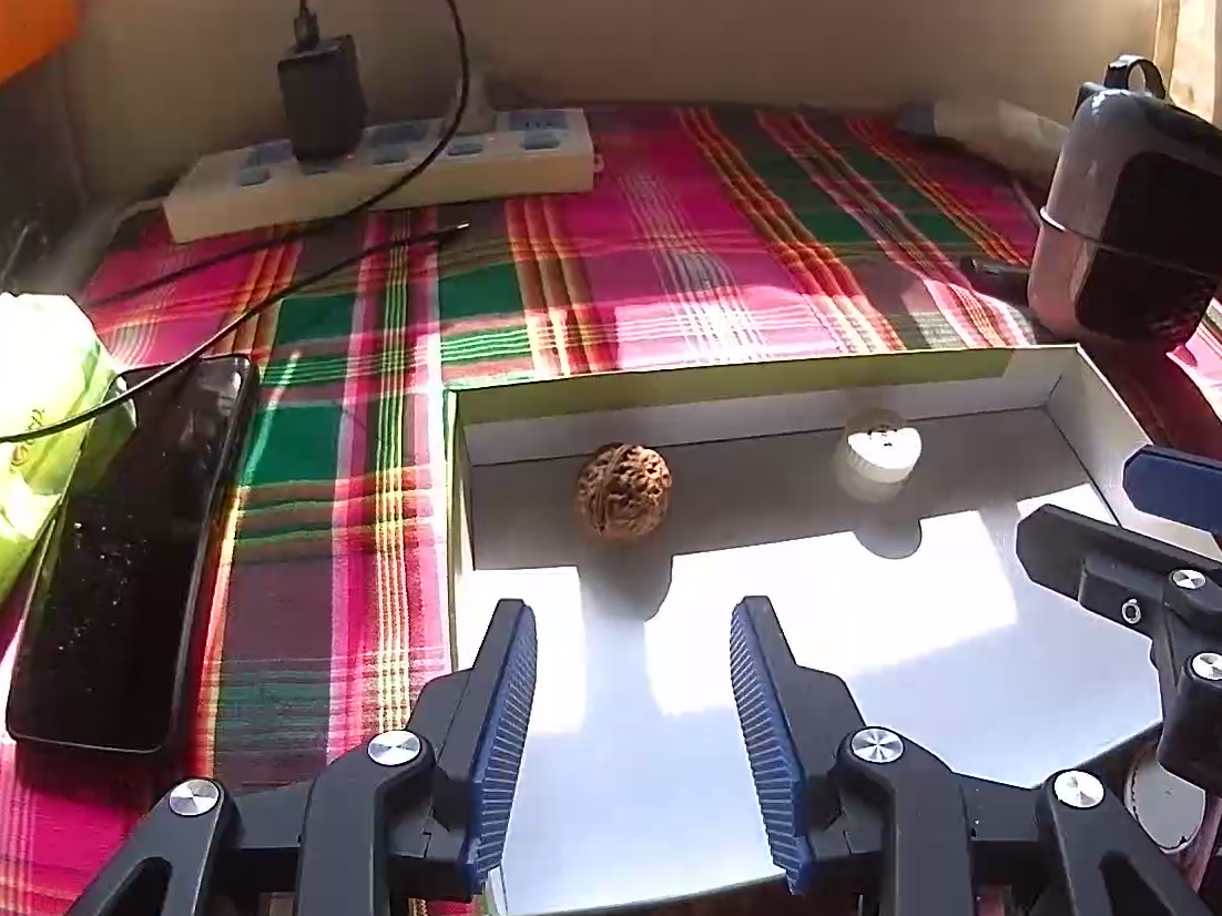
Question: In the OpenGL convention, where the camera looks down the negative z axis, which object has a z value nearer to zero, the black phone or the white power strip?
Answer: the black phone

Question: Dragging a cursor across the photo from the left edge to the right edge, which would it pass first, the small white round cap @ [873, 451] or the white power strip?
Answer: the white power strip

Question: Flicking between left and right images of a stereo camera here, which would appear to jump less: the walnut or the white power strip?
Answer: the white power strip

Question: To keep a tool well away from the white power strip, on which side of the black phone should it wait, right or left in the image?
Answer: left

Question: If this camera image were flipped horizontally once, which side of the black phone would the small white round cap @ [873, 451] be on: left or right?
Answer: left

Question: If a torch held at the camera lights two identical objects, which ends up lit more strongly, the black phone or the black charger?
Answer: the black phone

